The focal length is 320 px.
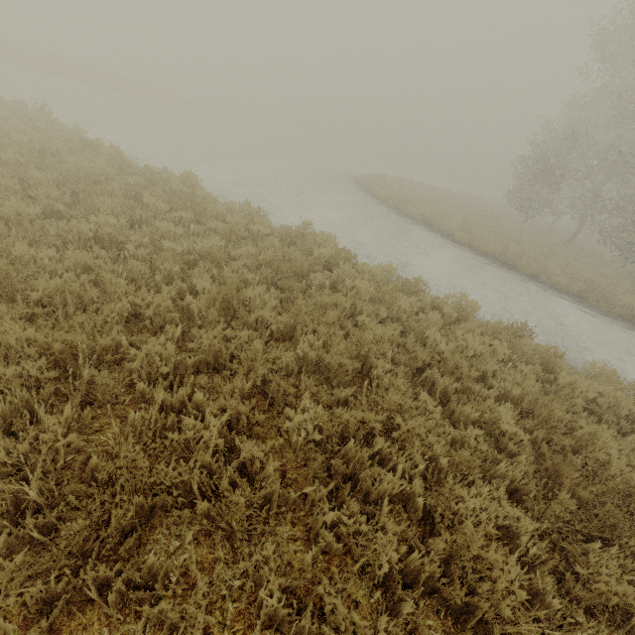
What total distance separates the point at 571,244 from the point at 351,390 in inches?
1011

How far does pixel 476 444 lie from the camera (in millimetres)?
4355

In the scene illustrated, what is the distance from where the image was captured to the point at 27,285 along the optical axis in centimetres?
387

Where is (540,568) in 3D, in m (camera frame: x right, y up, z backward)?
(2.12, -2.38, -3.02)

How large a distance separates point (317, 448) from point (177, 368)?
2012mm

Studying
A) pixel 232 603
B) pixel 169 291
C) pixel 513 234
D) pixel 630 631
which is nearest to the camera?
pixel 232 603

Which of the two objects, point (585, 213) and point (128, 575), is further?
point (585, 213)

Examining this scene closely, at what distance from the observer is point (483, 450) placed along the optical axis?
163 inches

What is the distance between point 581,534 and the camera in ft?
12.1

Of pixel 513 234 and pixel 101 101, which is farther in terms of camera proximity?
pixel 101 101

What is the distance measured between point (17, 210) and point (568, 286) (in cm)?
1747

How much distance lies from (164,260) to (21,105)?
13.1 metres

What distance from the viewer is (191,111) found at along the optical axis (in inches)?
1361

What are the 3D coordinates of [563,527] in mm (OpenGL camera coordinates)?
(2616, -2236, -3383)

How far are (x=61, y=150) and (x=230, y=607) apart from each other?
1139 cm

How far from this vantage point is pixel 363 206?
1684 centimetres

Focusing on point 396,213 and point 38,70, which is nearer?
point 396,213

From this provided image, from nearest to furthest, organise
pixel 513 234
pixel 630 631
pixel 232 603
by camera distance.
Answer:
pixel 232 603, pixel 630 631, pixel 513 234

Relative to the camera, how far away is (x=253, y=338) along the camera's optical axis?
15.5 ft

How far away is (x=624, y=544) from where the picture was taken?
11.4 ft

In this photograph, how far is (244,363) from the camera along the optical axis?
398 centimetres
